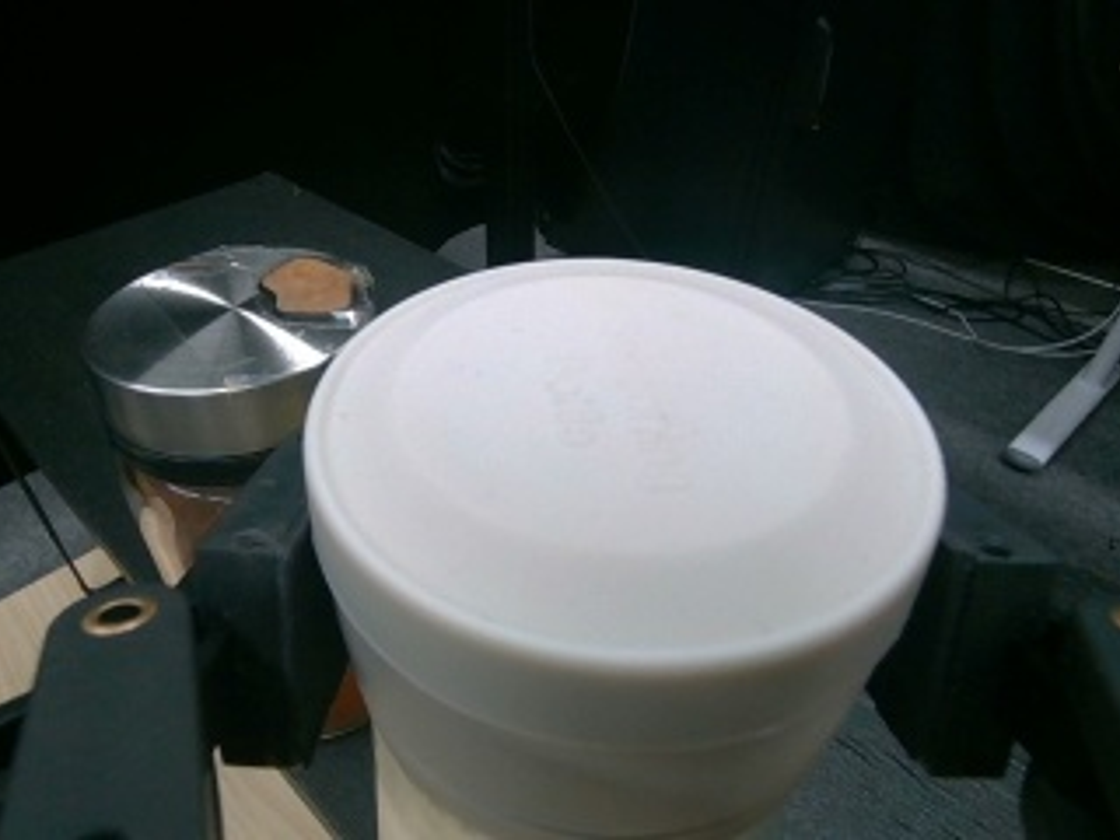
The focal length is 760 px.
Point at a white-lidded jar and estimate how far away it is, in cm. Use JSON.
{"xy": [624, 470], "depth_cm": 6.9}
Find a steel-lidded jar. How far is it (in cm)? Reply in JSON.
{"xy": [222, 348], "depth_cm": 13.5}
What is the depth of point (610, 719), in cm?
5.8
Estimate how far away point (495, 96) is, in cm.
147.6
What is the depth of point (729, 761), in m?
0.062
